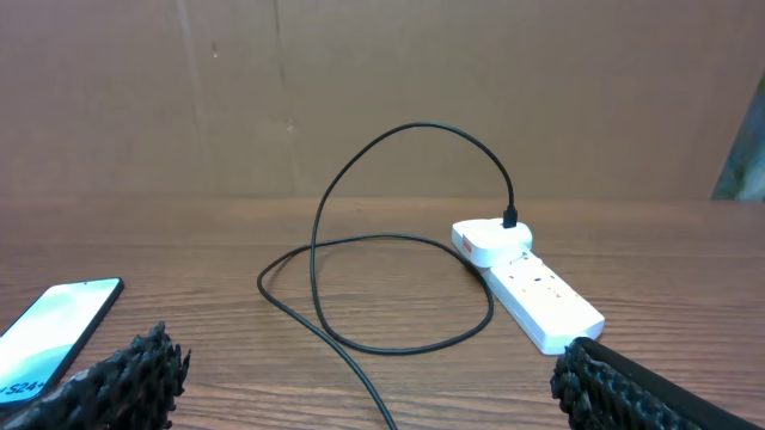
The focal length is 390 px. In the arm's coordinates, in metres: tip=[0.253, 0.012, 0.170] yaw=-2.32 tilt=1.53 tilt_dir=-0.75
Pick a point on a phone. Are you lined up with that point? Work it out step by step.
Phone: pixel (43, 339)
Going straight down, the gripper lands: below the picture
Gap right in the picture ≈ -0.305 m
Gap up in the picture ≈ 0.184 m
Picture right, in the arm's axes = (cos(yaw), sin(yaw)) = (cos(-2.32), sin(-2.32)) = (-0.681, -0.732)
Picture up, in the arm's axes = (-sin(yaw), cos(yaw)) = (0.732, -0.681)
Move = gap right * picture right + gap up * picture up = -0.305 * (-0.681, -0.732) + 0.184 * (0.732, -0.681) = (0.342, 0.098) m
New position = tip + move = (0.253, 0.012) + (0.342, 0.098) = (0.595, 0.110) m
Length of the move = sqrt(0.342^2 + 0.098^2) = 0.356 m
Lined up (within 0.02 m)? 0.356 >= 0.02, so no
